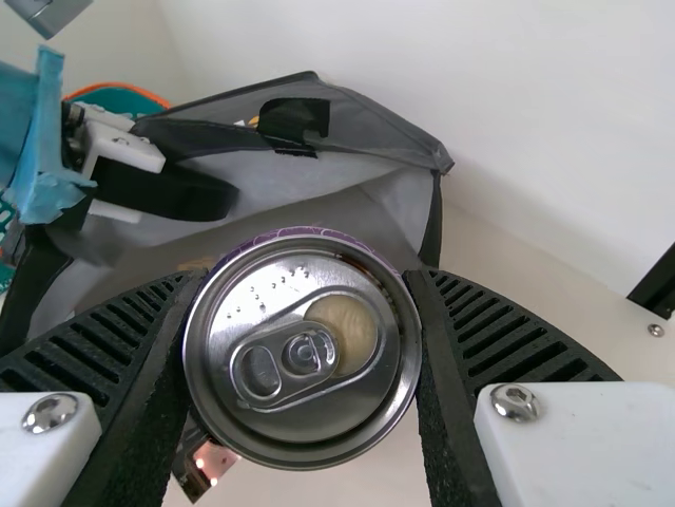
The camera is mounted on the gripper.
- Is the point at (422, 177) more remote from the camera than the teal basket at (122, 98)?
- no
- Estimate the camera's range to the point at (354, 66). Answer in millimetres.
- 508 millimetres
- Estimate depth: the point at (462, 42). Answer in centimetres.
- 38.8 centimetres
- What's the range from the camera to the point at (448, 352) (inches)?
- 3.3 inches
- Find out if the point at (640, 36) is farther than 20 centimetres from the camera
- yes
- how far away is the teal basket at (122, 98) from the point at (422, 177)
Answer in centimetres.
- 64.1 centimetres
